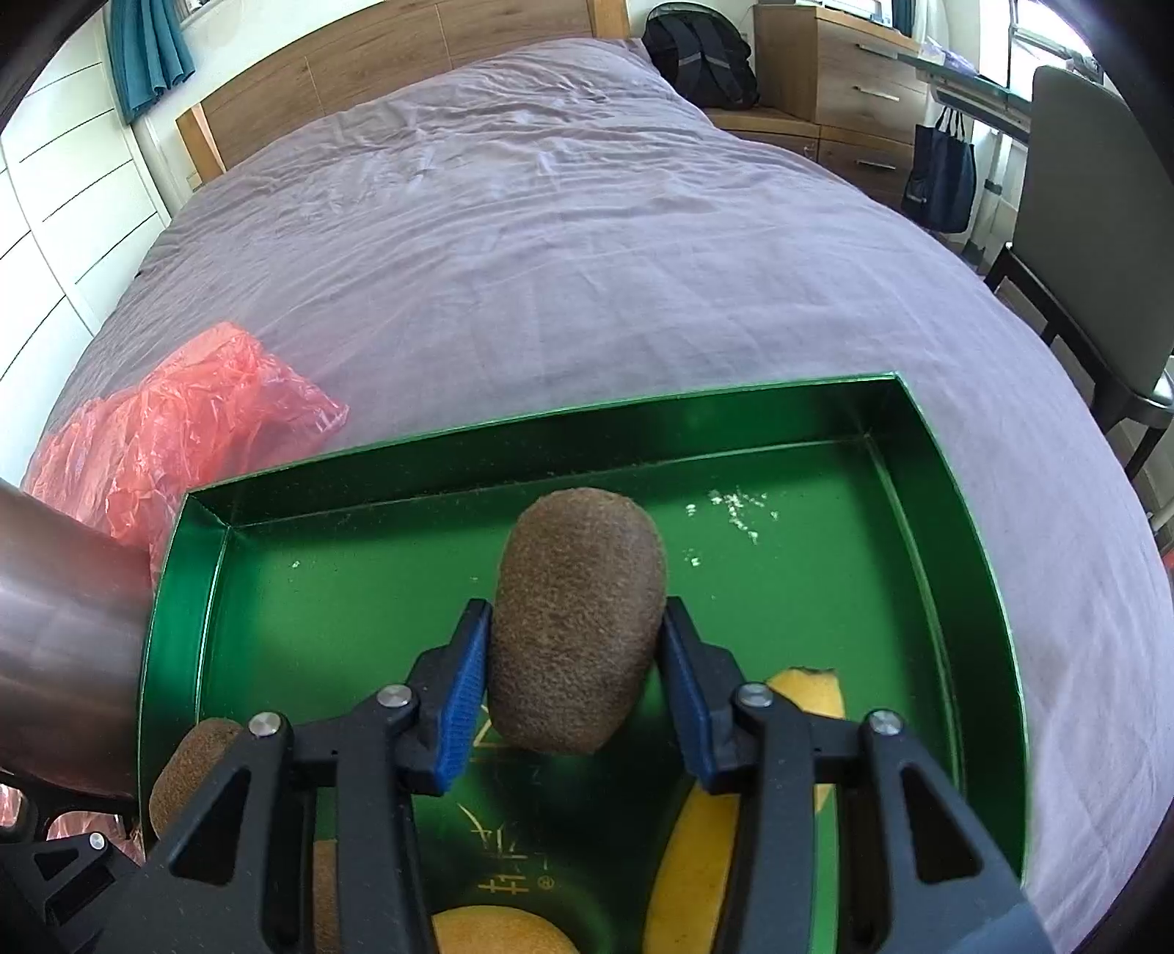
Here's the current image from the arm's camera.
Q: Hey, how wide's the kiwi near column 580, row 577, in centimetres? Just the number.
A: 3.9
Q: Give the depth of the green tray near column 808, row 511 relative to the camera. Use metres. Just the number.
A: 0.138
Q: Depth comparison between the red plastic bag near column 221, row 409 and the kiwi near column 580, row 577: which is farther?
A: red plastic bag
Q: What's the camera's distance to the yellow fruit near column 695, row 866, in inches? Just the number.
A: 2.8
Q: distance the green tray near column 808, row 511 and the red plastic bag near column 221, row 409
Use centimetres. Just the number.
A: 24.4
